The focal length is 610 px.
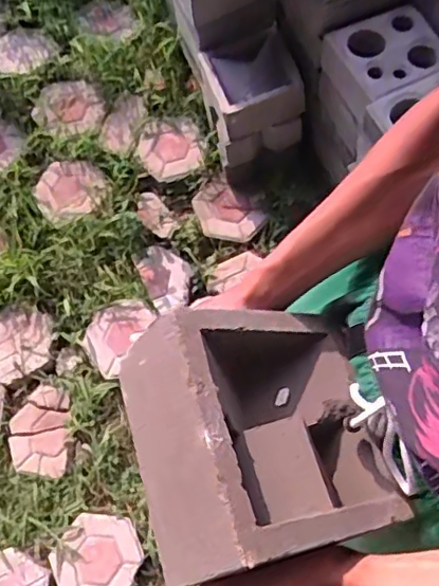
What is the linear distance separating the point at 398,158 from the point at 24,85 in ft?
5.01

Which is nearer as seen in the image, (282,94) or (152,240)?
(282,94)

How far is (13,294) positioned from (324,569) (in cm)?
126.3

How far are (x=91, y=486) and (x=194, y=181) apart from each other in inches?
33.73

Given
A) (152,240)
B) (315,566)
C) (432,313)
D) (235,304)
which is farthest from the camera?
(152,240)

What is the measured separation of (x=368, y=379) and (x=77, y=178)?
134.7 centimetres

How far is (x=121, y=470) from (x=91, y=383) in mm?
225

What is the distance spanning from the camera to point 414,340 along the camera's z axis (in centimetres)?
41.9

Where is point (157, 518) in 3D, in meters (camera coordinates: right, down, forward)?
(-0.050, 0.182, 0.483)

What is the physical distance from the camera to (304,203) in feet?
5.27

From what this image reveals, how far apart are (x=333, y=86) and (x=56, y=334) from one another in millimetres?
869

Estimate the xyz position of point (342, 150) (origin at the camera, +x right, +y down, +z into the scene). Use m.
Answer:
(0.283, -0.327, 1.420)

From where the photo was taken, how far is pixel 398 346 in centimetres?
42.5

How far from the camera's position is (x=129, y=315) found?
1.56 meters

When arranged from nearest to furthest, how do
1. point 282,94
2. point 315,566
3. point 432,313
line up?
1. point 432,313
2. point 315,566
3. point 282,94

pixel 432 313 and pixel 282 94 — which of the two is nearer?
pixel 432 313

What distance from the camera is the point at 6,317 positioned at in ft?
5.11

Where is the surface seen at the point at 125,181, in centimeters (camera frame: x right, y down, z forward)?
(-26.1, -30.8, 169.8)

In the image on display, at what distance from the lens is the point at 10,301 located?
1.55m

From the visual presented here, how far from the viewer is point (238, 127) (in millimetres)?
1477

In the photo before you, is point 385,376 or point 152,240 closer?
point 385,376

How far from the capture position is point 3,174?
5.418ft

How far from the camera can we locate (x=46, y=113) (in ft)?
5.78
